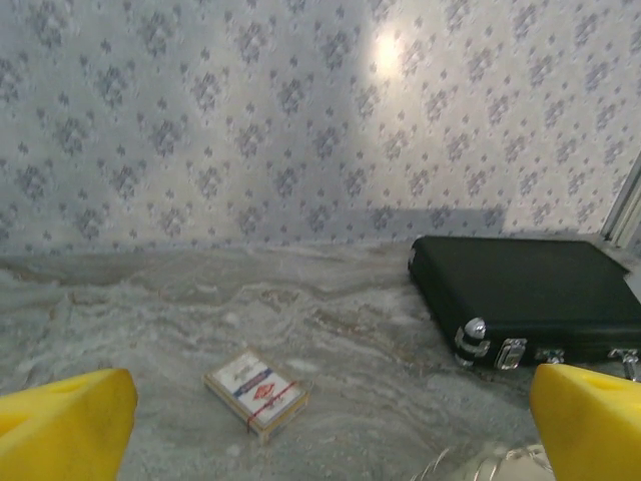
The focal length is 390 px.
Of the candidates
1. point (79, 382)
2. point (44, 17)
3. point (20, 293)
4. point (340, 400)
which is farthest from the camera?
point (20, 293)

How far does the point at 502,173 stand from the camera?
715 mm

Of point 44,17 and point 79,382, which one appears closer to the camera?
point 79,382

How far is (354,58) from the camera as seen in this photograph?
0.556 m

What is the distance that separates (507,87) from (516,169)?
6.06 inches

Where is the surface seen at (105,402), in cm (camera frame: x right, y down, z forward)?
(-4.7, 3.4, 8.3)

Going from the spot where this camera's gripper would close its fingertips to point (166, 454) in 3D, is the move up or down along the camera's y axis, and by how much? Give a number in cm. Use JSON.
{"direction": "down", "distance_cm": 14.3}

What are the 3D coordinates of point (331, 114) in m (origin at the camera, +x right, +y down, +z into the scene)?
(0.008, -0.188, 0.586)

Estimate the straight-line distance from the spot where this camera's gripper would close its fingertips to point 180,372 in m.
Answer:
0.355

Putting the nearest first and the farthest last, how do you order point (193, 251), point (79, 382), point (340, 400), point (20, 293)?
point (79, 382) → point (340, 400) → point (20, 293) → point (193, 251)

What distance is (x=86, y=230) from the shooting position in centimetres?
57.9

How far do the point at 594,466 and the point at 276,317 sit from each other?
433mm

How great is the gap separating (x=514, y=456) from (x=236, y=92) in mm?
530

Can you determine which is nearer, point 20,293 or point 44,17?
point 44,17

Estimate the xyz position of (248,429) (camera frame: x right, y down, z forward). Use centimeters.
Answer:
(-6.8, 16.8, 34.9)

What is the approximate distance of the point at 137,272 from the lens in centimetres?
54.0

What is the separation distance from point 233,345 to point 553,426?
1.293 feet

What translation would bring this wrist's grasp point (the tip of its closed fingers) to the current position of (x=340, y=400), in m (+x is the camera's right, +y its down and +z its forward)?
(0.013, 0.123, 0.297)

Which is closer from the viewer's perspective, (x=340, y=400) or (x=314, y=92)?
(x=340, y=400)

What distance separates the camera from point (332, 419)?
0.370 metres

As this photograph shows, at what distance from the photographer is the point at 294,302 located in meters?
0.519

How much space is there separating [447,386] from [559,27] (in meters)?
0.579

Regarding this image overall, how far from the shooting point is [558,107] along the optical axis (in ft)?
2.227

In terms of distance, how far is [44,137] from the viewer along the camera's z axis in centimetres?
50.9

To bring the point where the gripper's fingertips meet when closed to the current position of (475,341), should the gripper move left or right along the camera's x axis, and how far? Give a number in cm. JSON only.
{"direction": "right", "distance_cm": 15.8}

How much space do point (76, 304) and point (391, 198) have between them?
48.8 centimetres

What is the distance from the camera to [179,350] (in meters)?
0.425
